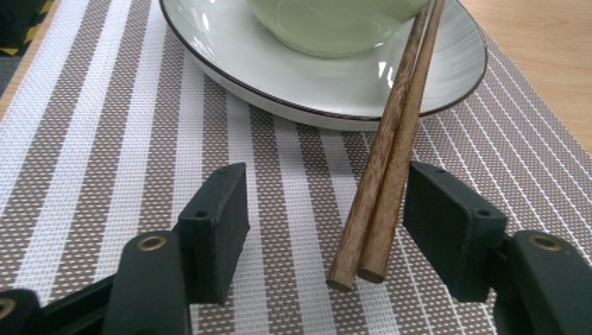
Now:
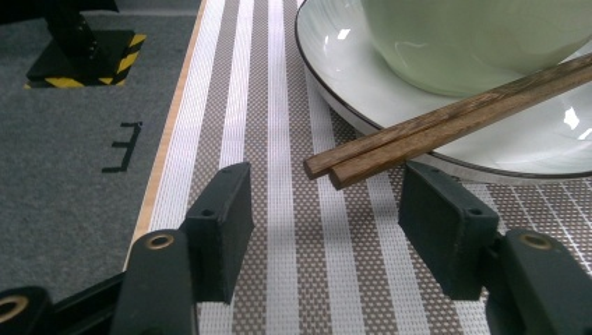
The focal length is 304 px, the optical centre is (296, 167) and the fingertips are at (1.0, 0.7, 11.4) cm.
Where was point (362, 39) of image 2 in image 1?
[235, 3]
